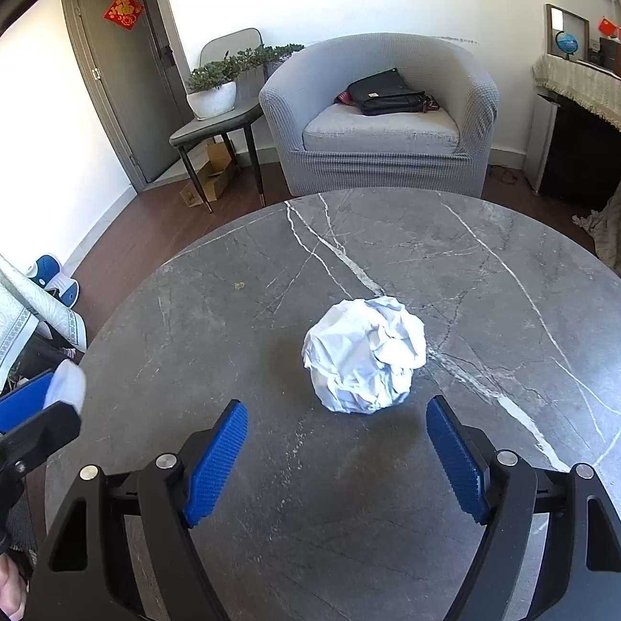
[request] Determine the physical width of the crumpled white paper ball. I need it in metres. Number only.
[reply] 0.049
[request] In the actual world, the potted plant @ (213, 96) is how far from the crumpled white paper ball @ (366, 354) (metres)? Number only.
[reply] 1.288
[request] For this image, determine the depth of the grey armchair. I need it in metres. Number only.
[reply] 0.781
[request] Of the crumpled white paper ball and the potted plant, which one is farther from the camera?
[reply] potted plant
